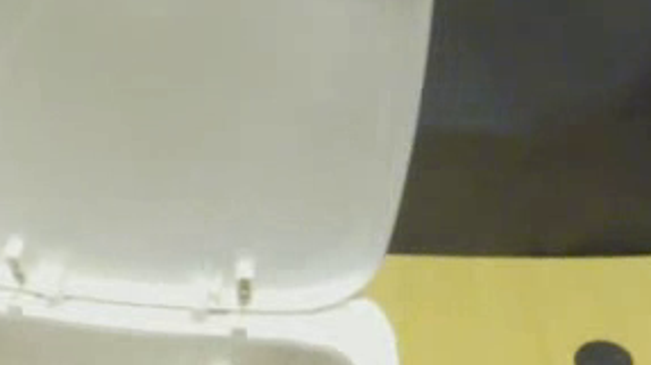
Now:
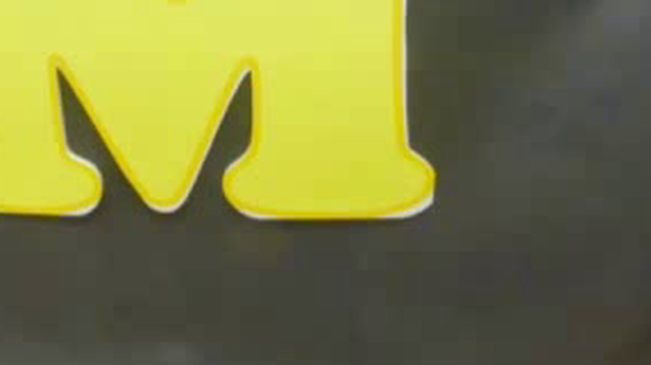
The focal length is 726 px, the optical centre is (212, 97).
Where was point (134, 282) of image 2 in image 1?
out of view
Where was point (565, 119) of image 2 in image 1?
out of view
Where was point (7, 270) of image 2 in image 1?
out of view
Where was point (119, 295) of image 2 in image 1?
out of view
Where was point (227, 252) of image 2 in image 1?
out of view
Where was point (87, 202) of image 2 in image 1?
out of view
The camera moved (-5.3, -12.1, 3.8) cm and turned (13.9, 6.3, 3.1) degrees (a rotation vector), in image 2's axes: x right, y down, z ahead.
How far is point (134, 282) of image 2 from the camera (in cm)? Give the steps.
Match in image 1: out of view, so can't triangulate
Depth: about 51.6 cm
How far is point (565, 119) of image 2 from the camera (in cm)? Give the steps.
Match in image 1: out of view, so can't triangulate
Depth: about 44.9 cm
